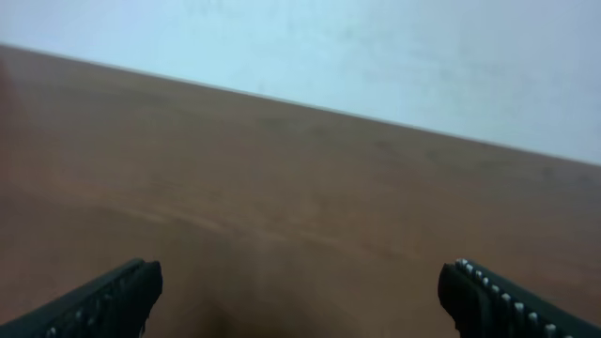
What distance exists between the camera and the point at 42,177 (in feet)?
1.041

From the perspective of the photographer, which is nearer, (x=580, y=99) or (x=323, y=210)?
(x=323, y=210)

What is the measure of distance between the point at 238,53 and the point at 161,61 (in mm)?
148

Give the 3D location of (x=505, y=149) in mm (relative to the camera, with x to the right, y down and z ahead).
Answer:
(424, -41, 633)

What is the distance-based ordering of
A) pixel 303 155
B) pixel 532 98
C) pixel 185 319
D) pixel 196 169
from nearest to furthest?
pixel 185 319 < pixel 196 169 < pixel 303 155 < pixel 532 98

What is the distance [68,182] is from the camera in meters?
0.320

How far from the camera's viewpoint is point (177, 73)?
574 millimetres

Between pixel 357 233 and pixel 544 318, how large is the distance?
0.945 ft

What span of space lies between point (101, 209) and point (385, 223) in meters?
0.307

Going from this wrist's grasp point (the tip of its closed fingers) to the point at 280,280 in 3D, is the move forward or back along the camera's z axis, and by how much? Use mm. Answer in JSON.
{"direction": "forward", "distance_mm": 183}

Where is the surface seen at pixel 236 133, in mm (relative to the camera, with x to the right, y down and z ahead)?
(-102, -54, 466)

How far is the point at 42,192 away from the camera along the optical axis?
0.303 metres

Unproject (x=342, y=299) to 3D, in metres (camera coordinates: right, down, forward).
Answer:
(0.036, 0.117, 0.275)

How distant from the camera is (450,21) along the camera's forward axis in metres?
0.510

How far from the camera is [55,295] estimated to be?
22.9 cm

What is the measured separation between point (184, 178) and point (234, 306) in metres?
0.173

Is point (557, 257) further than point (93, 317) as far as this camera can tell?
Yes

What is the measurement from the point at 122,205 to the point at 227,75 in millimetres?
341

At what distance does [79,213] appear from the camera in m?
0.291

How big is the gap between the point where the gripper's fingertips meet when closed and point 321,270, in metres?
0.211

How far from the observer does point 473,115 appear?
60.4cm

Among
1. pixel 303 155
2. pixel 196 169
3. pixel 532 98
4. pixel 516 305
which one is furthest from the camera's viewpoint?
pixel 532 98

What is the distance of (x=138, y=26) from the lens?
0.529 m

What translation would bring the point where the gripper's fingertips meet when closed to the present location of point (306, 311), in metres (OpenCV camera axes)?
(0.004, 0.087, 0.164)

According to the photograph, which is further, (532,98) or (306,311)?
(532,98)

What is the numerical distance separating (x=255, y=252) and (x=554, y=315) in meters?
0.259

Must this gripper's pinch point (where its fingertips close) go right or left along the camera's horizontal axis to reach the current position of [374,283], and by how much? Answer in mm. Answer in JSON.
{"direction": "right", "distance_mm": 70}
